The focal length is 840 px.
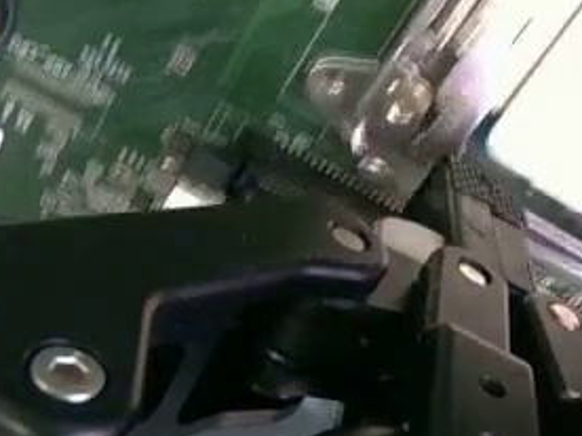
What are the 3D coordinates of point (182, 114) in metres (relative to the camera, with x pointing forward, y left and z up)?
(0.167, 0.020, 0.020)

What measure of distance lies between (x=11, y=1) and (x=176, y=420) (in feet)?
0.302

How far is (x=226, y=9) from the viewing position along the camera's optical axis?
156 millimetres

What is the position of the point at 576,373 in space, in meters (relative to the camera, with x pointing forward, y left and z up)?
(0.110, -0.039, -0.021)

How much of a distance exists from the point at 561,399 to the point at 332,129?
78mm

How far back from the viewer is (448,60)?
14.9 centimetres

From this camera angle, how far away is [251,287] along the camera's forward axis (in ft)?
0.328

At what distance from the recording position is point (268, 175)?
164 mm

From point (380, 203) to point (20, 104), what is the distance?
72 mm

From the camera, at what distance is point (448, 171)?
0.501 ft

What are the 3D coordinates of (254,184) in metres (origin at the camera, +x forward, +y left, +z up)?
(0.166, 0.007, 0.006)

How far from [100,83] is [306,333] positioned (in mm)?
78

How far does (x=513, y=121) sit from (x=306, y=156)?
42 millimetres

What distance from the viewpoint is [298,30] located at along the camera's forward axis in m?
0.156

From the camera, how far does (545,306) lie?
125 mm

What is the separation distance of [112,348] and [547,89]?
0.324ft

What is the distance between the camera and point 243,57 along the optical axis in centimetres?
16.0

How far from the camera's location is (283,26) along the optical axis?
0.512 feet
